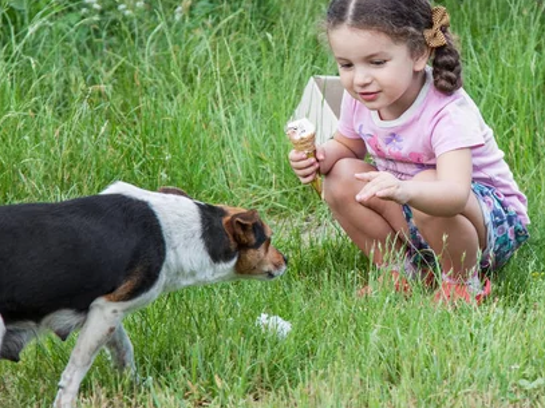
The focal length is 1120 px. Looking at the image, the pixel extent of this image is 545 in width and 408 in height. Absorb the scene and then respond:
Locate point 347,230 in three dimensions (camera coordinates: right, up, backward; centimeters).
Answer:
(32, -11, -472)

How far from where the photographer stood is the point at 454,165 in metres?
4.16

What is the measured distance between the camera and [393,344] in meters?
3.81

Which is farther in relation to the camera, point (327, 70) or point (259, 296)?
point (327, 70)

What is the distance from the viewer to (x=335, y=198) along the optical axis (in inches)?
181

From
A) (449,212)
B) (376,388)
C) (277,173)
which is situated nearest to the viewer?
(376,388)

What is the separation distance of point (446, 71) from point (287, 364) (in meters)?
1.30

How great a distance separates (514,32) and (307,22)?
1.29 meters

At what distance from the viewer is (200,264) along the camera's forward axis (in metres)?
3.77

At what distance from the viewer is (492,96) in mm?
6014

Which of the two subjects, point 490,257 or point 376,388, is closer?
point 376,388

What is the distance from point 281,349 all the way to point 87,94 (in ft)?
8.63

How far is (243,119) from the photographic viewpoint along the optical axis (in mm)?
6084

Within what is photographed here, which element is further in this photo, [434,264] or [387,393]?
[434,264]

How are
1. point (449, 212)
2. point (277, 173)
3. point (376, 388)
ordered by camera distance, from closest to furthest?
point (376, 388) → point (449, 212) → point (277, 173)

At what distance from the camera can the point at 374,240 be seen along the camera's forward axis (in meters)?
4.65

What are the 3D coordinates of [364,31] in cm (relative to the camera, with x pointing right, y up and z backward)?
(34, 64, -414)

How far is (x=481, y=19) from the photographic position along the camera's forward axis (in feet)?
22.5

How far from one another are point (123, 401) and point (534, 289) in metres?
1.70

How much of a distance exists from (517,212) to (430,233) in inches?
18.3

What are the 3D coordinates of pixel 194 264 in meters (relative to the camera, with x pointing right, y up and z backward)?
(-0.26, -0.20, -3.74)

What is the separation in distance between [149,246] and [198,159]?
2.10m

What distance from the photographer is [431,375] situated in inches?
142
